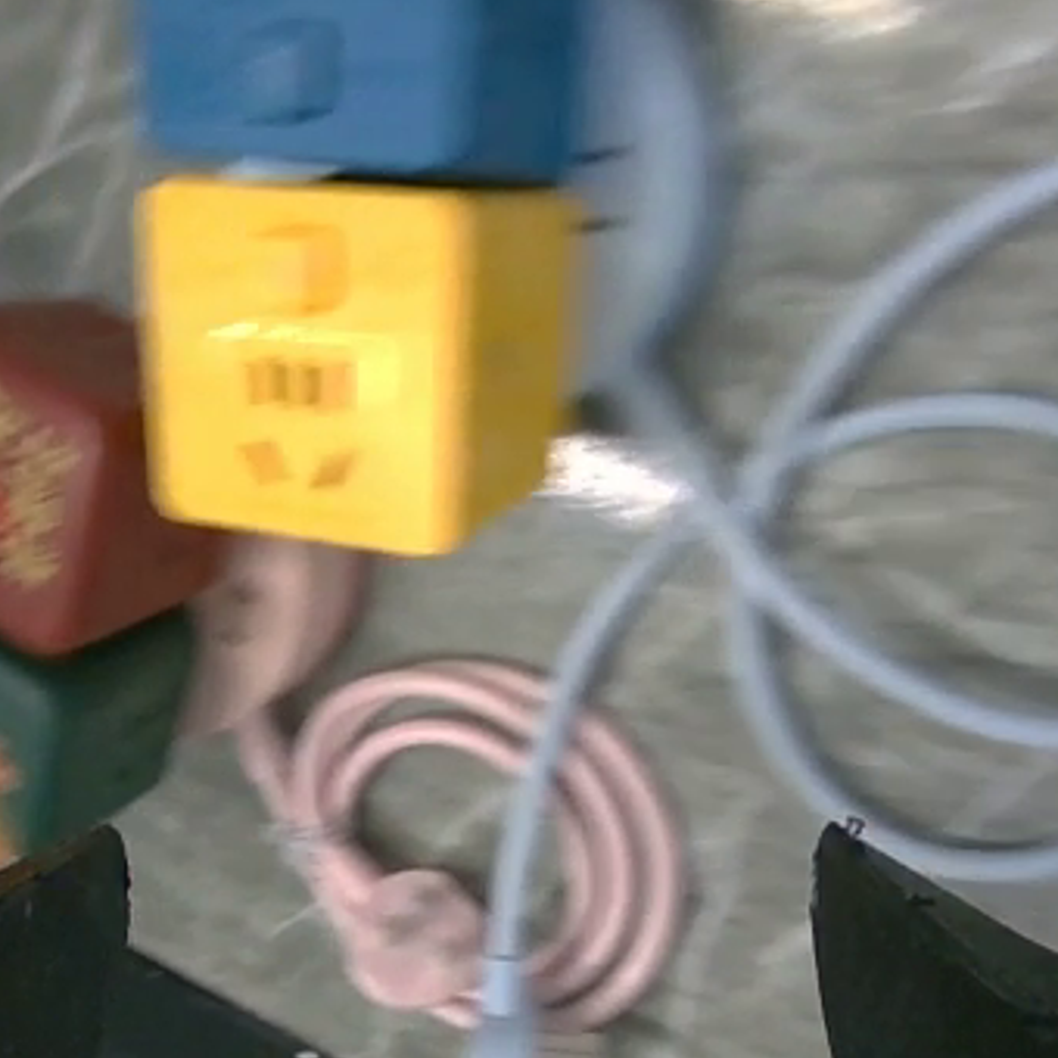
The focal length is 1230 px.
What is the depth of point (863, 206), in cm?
24.5
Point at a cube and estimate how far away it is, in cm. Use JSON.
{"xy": [362, 343], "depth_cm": 20.0}
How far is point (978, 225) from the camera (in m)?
0.235
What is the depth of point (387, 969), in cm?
32.6
